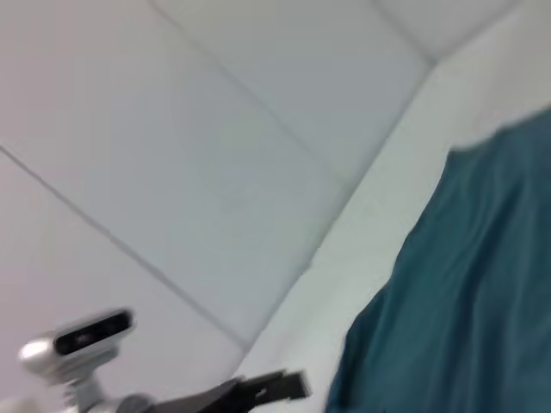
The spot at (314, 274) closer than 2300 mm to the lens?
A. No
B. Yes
B
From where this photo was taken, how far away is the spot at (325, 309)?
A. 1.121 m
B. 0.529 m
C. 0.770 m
C
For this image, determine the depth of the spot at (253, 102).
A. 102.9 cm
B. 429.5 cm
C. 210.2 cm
A
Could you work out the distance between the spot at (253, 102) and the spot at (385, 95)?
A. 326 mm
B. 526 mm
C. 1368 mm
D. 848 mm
A
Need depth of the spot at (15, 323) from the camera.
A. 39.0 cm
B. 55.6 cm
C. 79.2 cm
C
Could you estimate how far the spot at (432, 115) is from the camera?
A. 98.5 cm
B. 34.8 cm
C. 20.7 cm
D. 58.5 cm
A
